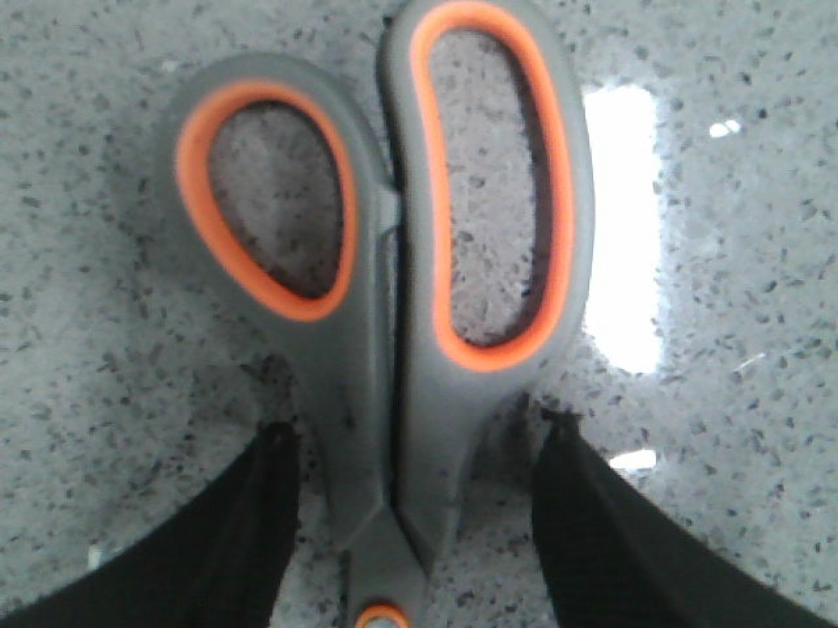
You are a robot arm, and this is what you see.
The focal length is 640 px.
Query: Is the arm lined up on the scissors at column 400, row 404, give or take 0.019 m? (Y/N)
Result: Y.
